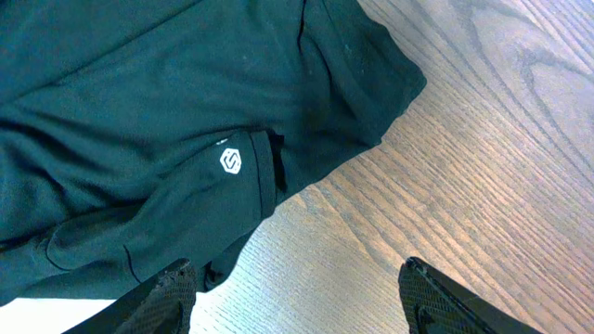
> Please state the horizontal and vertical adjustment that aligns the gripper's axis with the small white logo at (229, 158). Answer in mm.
Left by 53 millimetres; down by 22 millimetres.
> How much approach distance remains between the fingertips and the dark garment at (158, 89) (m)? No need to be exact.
About 0.18 metres.
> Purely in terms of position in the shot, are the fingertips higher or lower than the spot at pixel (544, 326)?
Higher.
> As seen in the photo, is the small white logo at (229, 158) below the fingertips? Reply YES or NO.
NO.
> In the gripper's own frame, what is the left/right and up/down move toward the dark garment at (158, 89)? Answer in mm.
Left by 118 millimetres; up by 20 millimetres.
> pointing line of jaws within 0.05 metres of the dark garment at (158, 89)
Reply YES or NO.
NO.
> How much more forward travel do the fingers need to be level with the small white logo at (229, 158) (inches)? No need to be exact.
About 5 inches.
